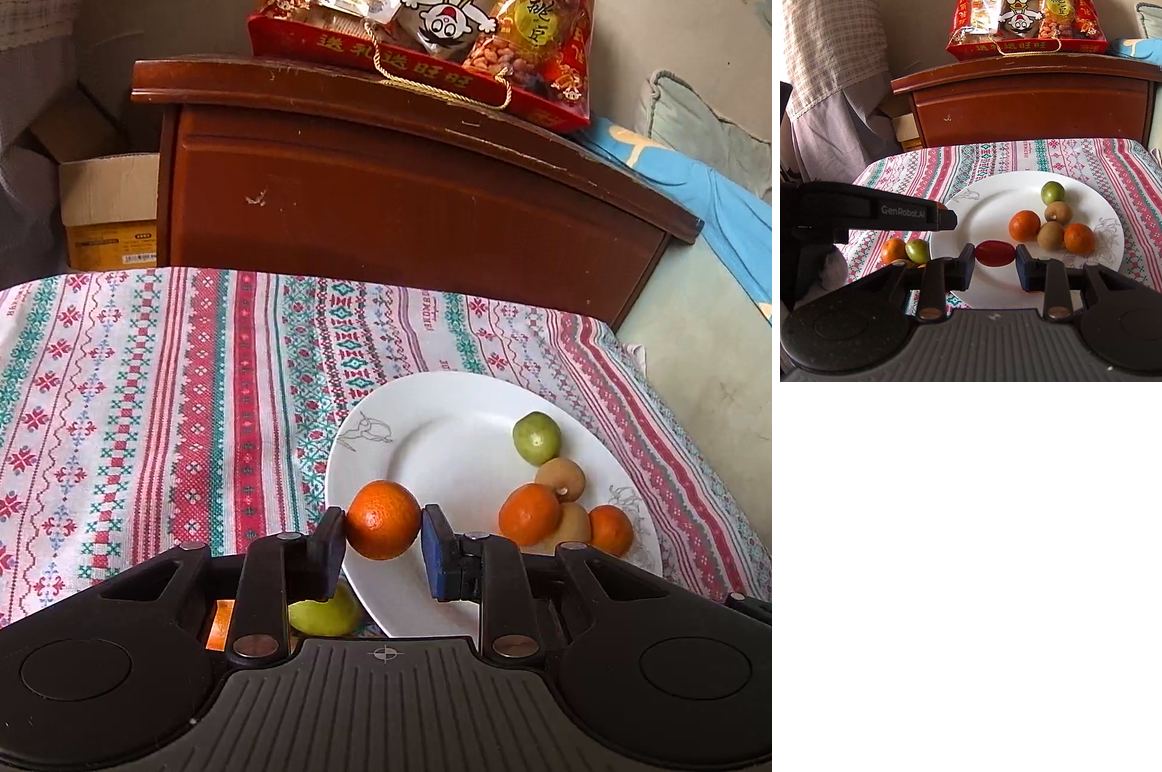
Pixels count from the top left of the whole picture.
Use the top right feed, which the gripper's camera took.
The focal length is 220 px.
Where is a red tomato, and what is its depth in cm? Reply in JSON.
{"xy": [995, 253], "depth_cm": 13.4}
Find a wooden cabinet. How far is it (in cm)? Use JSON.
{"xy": [1026, 103], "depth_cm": 34.0}
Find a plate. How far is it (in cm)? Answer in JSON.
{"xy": [985, 211], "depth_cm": 26.2}
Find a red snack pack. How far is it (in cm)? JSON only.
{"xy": [1026, 26], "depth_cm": 39.3}
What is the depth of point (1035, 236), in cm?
22.2
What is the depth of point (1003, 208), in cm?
26.4
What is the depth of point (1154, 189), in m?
0.252
